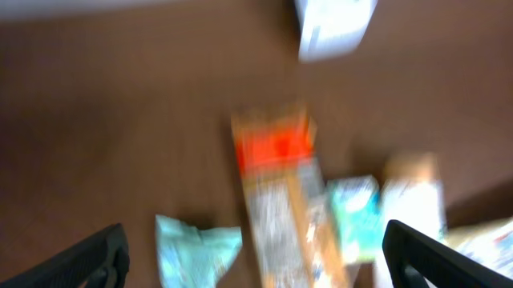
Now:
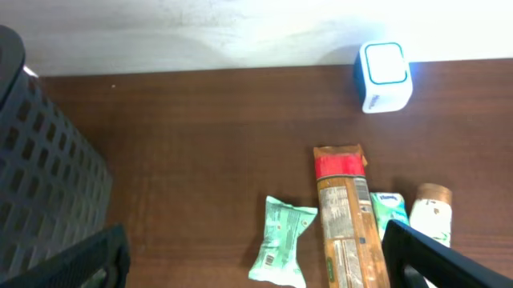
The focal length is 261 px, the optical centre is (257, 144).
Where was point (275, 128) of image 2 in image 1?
[170, 96]
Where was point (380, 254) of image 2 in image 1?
[343, 286]
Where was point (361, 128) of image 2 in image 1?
[302, 79]
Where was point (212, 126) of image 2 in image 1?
[62, 107]
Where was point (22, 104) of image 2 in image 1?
out of view
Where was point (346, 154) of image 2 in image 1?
[283, 126]
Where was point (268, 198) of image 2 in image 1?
[163, 222]
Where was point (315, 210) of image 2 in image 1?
[237, 234]
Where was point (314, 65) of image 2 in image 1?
out of view
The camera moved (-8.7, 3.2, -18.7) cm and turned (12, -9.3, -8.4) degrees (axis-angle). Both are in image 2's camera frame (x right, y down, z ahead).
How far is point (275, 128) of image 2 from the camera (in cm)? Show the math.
In image 1: (170, 96)
Lens distortion: small
With the camera's turn undone = (170, 96) rotated by (-12, 9.3, 8.4) degrees = (220, 143)
Shift in x = 220 - 275 = -55 px
Pixels from centre = 220 - 257 = -37 px
Depth = (focal length · move right - pixels from centre · move ahead) / shift = (261 · (-8.7) - (-37) · (-18.7)) / (-55) = (-2270.7 - 691.9) / (-55) = -2962.6 / (-55) = 53.9 cm
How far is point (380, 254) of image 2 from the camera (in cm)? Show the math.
In image 1: (343, 286)
Lens distortion: small
With the camera's turn undone = (343, 286) rotated by (-12, 9.3, 8.4) degrees = (380, 400)
Shift in y = 400 - 254 = 146 px
Pixels from centre = 400 - 144 = 256 px
Depth = (focal length · move down - pixels from centre · move ahead) / shift = (261 · 3.2 - 256 · (-18.7)) / 146 = (835.2 - (-4787.2)) / 146 = 5622.4 / 146 = 38.5 cm
